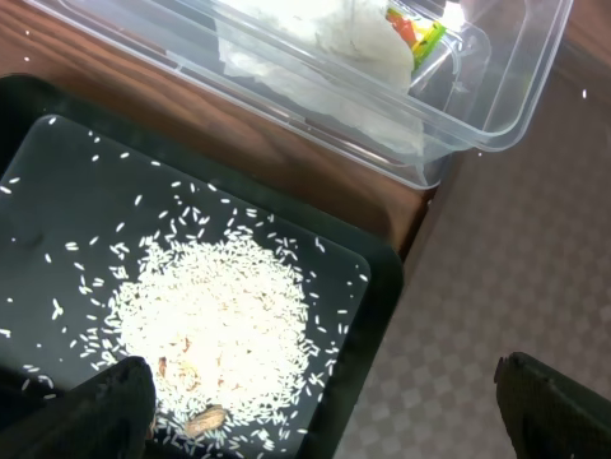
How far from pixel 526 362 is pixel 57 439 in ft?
0.29

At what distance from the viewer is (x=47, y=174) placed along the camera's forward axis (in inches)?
10.83

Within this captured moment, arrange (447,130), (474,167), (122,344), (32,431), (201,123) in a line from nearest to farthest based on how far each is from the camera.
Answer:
(32,431) → (447,130) → (122,344) → (201,123) → (474,167)

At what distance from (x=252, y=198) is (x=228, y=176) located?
0.02 metres

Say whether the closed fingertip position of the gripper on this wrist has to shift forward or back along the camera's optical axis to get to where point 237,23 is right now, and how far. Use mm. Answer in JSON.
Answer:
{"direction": "forward", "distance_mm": 119}

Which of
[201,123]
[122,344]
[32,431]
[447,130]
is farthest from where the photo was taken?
[201,123]

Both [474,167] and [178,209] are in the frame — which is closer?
[178,209]

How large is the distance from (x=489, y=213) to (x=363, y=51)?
154 millimetres

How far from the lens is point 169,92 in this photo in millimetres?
291

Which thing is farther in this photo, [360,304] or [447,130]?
[360,304]

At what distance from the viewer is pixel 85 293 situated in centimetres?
27.1

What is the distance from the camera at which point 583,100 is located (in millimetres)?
333

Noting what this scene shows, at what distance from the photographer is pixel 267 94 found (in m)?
0.29

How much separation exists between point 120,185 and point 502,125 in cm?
23.8

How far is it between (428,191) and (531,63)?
111 mm

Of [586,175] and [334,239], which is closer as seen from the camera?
[334,239]

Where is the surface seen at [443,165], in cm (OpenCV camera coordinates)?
(10.3, -4.8, 30.5)

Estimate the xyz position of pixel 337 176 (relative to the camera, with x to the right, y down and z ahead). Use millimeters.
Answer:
(24, -39, 302)

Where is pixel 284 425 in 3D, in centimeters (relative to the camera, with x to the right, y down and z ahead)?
(-1.4, 13.3, 28.0)

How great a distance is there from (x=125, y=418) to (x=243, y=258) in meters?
0.20

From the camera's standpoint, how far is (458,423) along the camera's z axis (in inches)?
11.67

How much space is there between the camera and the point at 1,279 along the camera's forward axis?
0.27m

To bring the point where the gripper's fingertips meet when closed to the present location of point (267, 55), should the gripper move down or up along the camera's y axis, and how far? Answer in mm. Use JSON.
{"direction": "up", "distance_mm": 135}

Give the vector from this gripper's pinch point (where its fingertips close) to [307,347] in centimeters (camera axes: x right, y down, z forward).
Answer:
(-0.1, 4.8, 19.2)

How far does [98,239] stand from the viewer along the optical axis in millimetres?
275

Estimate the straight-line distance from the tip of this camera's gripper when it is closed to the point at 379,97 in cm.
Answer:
16.2

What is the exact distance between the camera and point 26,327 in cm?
26.4
